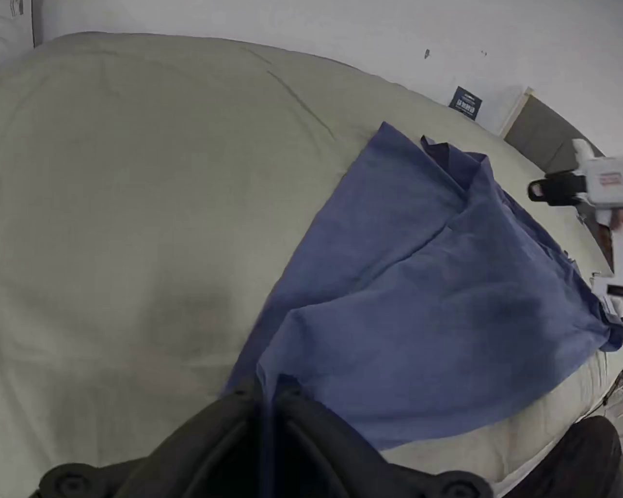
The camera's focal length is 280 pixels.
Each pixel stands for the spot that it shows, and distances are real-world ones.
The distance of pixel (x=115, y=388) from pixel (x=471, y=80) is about 1510 mm.
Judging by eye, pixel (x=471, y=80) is 1004 mm from the camera.
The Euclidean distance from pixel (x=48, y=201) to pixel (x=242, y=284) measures 167 mm.
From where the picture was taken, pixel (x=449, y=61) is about 941 mm away.
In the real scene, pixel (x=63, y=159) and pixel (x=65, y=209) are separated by 76 mm, point to point.
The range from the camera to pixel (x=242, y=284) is 157 mm.
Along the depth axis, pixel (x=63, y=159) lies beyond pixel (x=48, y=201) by 30 mm.
